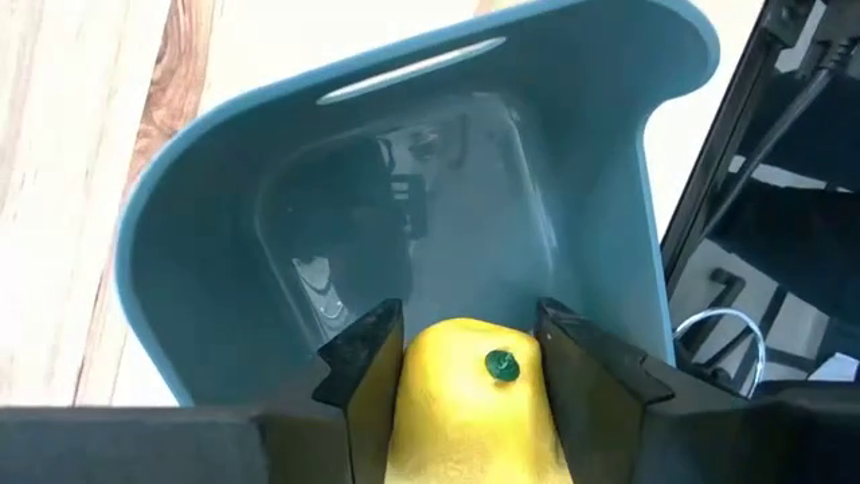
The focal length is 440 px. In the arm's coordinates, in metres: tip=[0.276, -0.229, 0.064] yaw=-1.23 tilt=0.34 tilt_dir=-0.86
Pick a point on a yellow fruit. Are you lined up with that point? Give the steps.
Yellow fruit: at (473, 436)
Going straight down, the gripper lands at: (472, 321)
Error right in the picture ≈ -0.013 m
Error up in the picture ≈ -0.009 m
Picture right, in the arm's axes = (cos(yaw), sin(yaw)) = (cos(-1.23), sin(-1.23)) = (0.334, -0.942)
Picture up, in the arm's axes = (-sin(yaw), cos(yaw)) = (0.942, 0.334)
Move = error right * picture right + error up * picture up = -0.013 * (0.334, -0.942) + (-0.009) * (0.942, 0.334) = (-0.013, 0.009) m
New position = tip + move = (0.276, -0.229) + (-0.013, 0.009) = (0.263, -0.220) m
Length of the move = sqrt((-0.013)^2 + 0.009^2) = 0.016 m
Lined up (within 0.02 m)? 0.016 < 0.02, so yes
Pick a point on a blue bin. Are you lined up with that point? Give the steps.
Blue bin: at (422, 175)
Going straight down, the gripper lands at: (472, 321)
Error right in the picture ≈ 0.008 m, after correcting for the viewing angle (in raw pixels, the point is left of the landing spot)
Error up in the picture ≈ 0.032 m
Picture right, in the arm's axes = (cos(yaw), sin(yaw)) = (cos(-1.23), sin(-1.23)) = (0.334, -0.942)
Picture up, in the arm's axes = (-sin(yaw), cos(yaw)) = (0.942, 0.334)
Move = error right * picture right + error up * picture up = 0.008 * (0.334, -0.942) + 0.032 * (0.942, 0.334) = (0.033, 0.003) m
New position = tip + move = (0.276, -0.229) + (0.033, 0.003) = (0.309, -0.226) m
Length of the move = sqrt(0.033^2 + 0.003^2) = 0.033 m
Lined up (within 0.02 m)? 0.033 >= 0.02, so no
